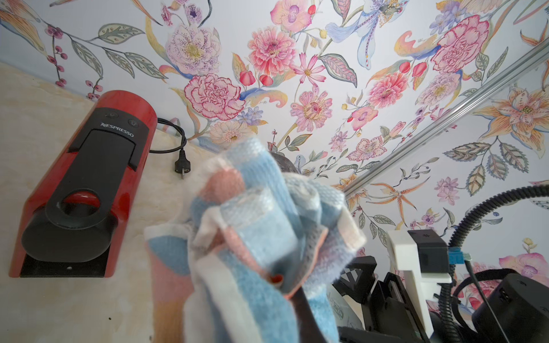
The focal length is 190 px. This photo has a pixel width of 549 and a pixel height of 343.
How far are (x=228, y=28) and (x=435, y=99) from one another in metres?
0.74

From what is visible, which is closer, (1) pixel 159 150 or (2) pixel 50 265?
(2) pixel 50 265

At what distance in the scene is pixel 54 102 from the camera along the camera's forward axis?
39.5cm

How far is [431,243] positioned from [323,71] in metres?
0.49

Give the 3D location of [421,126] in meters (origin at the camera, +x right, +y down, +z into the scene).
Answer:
(0.606, -0.153, 0.780)

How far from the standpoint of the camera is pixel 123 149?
0.729 ft

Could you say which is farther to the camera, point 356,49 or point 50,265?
point 356,49

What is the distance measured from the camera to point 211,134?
618 mm

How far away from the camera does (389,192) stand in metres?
0.85

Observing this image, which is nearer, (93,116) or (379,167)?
(93,116)

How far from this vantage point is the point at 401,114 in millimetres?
714

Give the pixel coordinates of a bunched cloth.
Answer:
(261, 237)

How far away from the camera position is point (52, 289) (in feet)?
0.84

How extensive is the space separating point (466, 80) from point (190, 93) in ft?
2.99

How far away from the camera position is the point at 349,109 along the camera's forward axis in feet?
2.15

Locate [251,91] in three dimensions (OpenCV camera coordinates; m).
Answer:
(-0.057, -0.202, 0.546)

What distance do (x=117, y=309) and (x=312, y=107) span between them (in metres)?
0.62

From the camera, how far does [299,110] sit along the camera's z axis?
0.62 meters
